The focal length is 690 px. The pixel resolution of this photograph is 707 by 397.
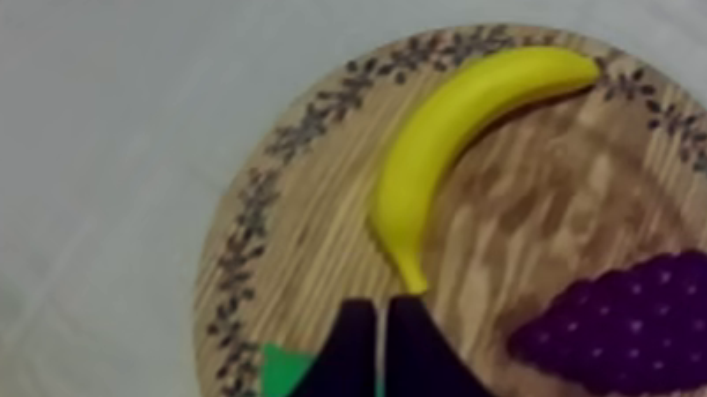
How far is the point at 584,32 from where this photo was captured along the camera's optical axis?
1.292 feet

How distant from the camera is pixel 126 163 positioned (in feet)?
1.380

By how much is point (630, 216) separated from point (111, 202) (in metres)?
0.312

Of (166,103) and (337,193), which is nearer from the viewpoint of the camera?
(337,193)

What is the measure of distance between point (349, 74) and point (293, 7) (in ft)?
0.237

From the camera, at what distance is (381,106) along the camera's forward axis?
0.393 meters

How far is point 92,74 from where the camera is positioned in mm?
444

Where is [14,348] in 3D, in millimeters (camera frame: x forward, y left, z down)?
(398, 221, 98)

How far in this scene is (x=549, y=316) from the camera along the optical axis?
1.056 feet

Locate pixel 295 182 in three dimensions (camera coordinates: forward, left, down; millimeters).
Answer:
(386, 33, -9)

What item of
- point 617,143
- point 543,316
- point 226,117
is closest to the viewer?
point 543,316

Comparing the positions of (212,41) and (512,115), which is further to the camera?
(212,41)

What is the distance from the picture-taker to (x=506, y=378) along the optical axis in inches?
13.56

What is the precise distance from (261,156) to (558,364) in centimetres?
20.0

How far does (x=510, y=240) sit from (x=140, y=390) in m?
0.230

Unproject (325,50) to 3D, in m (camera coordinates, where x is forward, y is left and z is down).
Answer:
(0.420, 0.018, -0.092)

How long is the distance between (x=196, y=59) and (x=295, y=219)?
0.136 m

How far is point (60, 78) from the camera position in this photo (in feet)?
1.470

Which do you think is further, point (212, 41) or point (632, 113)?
point (212, 41)

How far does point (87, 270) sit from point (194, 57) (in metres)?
0.155

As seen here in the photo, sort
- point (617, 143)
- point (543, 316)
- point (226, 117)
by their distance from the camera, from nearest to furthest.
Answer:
point (543, 316) → point (617, 143) → point (226, 117)

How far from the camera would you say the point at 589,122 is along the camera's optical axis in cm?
37.3

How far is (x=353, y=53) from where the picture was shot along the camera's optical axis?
16.33 inches
